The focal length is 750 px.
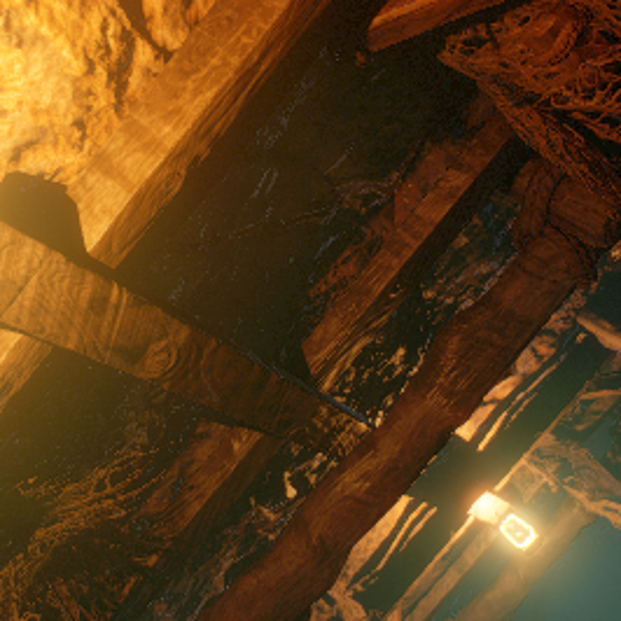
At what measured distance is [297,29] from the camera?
93.7 inches

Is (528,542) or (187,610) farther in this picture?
(528,542)

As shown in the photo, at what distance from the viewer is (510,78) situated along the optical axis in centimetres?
329

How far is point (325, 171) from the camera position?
12.3 ft

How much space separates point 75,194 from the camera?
240 cm

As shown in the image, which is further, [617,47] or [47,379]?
[617,47]

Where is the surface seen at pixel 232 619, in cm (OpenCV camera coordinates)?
(-48, 172, 435)

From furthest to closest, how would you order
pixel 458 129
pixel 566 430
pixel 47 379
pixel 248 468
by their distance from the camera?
pixel 566 430, pixel 458 129, pixel 248 468, pixel 47 379

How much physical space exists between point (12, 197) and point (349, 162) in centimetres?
193

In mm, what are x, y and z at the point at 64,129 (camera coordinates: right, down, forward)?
(-811, -598, 2310)

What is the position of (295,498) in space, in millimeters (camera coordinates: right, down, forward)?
(-148, 1250, 5255)

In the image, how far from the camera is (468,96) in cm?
426

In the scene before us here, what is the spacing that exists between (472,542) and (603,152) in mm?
6510

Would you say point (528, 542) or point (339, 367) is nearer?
point (339, 367)

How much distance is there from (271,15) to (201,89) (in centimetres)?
32

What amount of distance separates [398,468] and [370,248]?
123cm

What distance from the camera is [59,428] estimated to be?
3.17m

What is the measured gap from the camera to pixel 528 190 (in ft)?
13.8

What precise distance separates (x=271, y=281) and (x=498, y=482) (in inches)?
184

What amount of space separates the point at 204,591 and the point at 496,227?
3363 mm

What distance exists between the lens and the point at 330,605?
7.56 m

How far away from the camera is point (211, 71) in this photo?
2.32 metres

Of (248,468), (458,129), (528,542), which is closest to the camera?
(248,468)
